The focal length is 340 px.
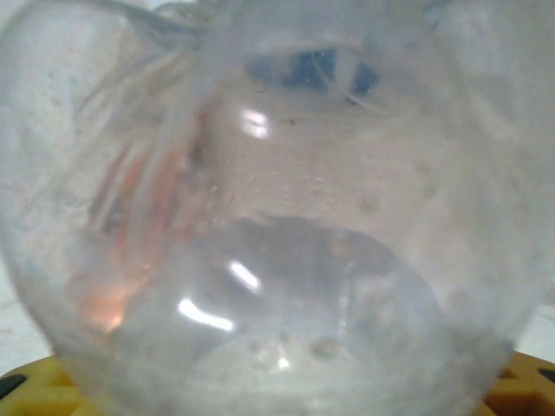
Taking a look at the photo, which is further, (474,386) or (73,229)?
(73,229)

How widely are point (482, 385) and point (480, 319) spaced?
0.071 metres

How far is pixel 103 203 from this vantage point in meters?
0.135

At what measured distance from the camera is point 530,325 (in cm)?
18.2

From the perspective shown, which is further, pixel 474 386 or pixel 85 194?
pixel 85 194

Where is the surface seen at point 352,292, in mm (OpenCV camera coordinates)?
(27, 28, 115)

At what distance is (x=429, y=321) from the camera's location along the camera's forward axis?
0.114 metres

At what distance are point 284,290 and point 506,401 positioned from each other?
0.068 meters

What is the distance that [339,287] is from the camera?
0.380 ft

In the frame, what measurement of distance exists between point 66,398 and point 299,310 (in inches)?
2.70

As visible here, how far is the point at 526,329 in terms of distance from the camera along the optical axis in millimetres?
185

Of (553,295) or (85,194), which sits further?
(553,295)

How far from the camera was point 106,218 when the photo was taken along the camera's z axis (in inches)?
5.21

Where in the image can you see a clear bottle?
[277,217]

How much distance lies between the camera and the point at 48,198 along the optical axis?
0.459 ft

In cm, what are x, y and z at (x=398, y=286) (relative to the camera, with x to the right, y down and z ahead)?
(4.4, 2.7, 11.9)

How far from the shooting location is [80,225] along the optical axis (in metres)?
0.133

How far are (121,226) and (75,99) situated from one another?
0.215 ft
